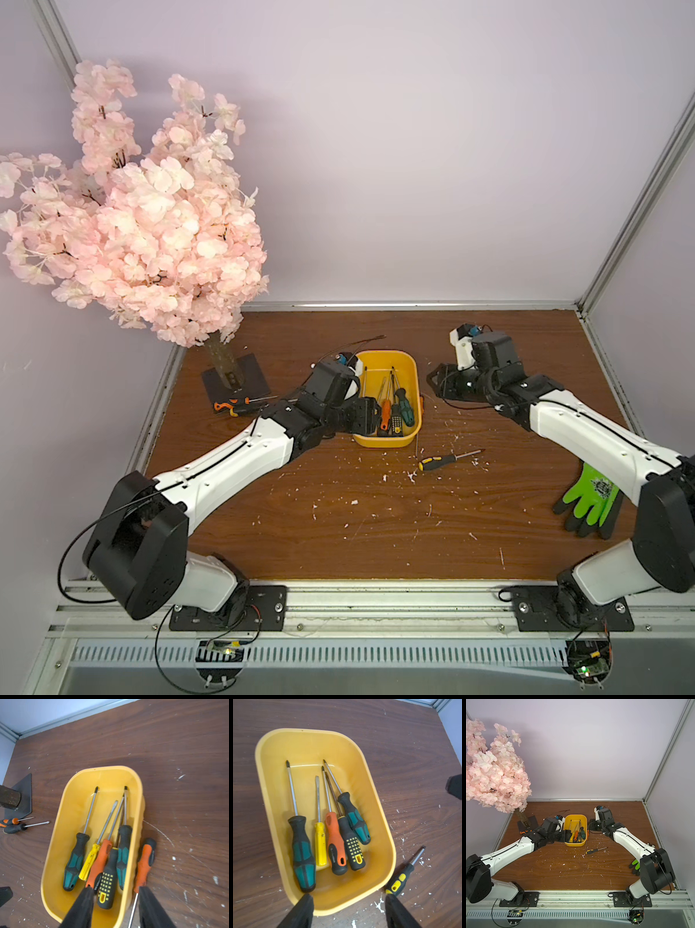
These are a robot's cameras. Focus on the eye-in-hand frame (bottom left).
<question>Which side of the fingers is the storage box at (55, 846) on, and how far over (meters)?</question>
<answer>left by 0.108 m</answer>
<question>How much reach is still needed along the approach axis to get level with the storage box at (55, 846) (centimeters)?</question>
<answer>around 15.7 cm</answer>
